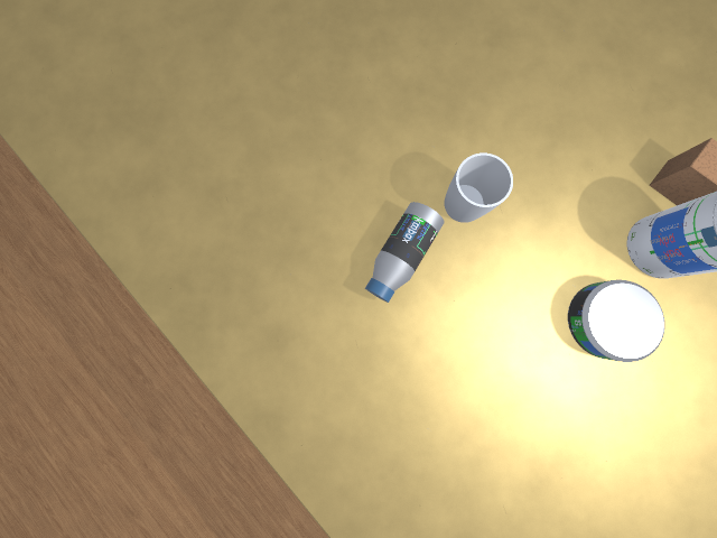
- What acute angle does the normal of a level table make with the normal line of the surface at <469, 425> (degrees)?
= 0
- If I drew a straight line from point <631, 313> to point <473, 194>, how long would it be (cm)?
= 20.5
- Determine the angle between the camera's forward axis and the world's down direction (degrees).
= 8
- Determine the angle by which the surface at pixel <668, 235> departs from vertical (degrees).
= 0
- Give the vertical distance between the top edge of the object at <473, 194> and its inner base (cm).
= 6.8
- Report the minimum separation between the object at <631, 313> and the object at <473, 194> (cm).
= 13.5
